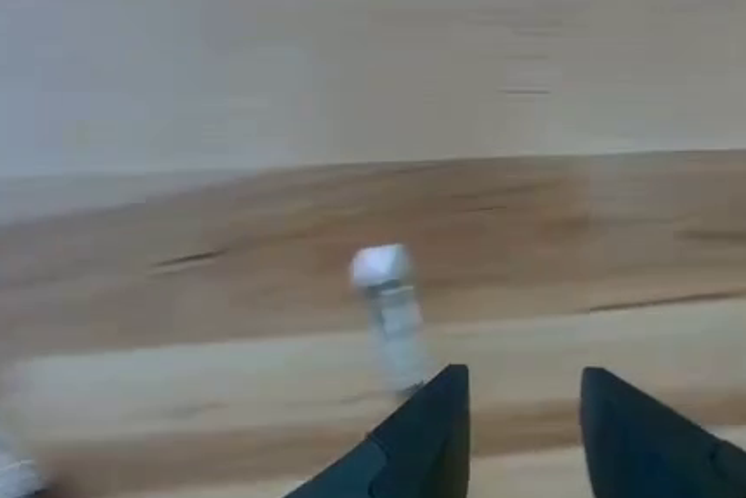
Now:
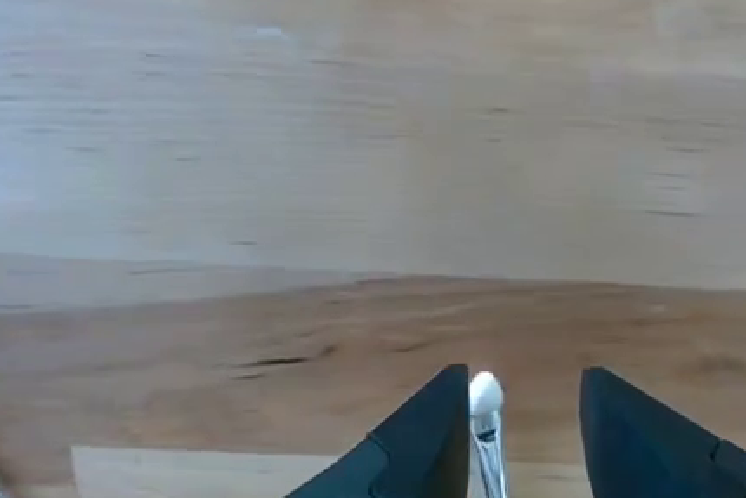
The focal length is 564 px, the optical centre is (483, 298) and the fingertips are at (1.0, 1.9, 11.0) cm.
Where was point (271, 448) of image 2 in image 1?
[198, 341]
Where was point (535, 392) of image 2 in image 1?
[426, 261]
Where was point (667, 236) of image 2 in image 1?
[524, 109]
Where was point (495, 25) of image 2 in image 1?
out of view
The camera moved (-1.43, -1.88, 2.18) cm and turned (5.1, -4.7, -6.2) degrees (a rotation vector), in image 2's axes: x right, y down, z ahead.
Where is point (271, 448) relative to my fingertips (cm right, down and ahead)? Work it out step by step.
Same point in image 1: (198, 341)
Lens distortion: small
With the camera's turn undone = (198, 341) rotated by (-5.1, 4.7, 6.2) degrees = (246, 361)
Shift in y = 361 − 448 = -87 px
Pixels from centre = 361 − 298 = 63 px
Depth = (focal length × move down − pixels from centre × move ahead) ÷ shift = (564 × (-1.88) − 63 × 2.18) ÷ (-87) = (-1060.32 − 137.34) ÷ (-87) = -1197.66 ÷ (-87) = 13.8 cm
Right of the camera = (x − centre x) × depth ÷ focal length = (271 − 483) × 13.8 ÷ 564 = -5.2 cm
Down from the camera = (y − centre y) × depth ÷ focal length = (448 − 298) × 13.8 ÷ 564 = 3.7 cm
From the fingertips = (right, down, depth) − fingertips = (-5.2, 3.7, 13.8) − (1.0, 1.9, 11.0) = (-6.2, 1.8, 2.8) cm
Between the fingers? no
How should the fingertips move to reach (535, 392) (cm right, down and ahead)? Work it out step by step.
Same point in image 1: (426, 261)
Lens distortion: small
With the camera's turn undone = (426, 261) rotated by (-5.1, 4.7, 6.2) degrees = (474, 308)
Shift in y = 308 − 392 = -84 px
Pixels from centre = 308 − 298 = 10 px
Depth = (focal length × move down − pixels from centre × move ahead) ÷ shift = (564 × (-1.88) − 10 × 2.18) ÷ (-84) = (-1060.32 − 21.8) ÷ (-84) = -1082.12 ÷ (-84) = 12.9 cm
Right of the camera = (x − centre x) × depth ÷ focal length = (535 − 483) × 12.9 ÷ 564 = 1.2 cm
Down from the camera = (y − centre y) × depth ÷ focal length = (392 − 298) × 12.9 ÷ 564 = 2.2 cm
From the fingertips = (right, down, depth) − fingertips = (1.2, 2.2, 12.9) − (1.0, 1.9, 11.0) = (0.2, 0.3, 1.9) cm
Between the fingers? no
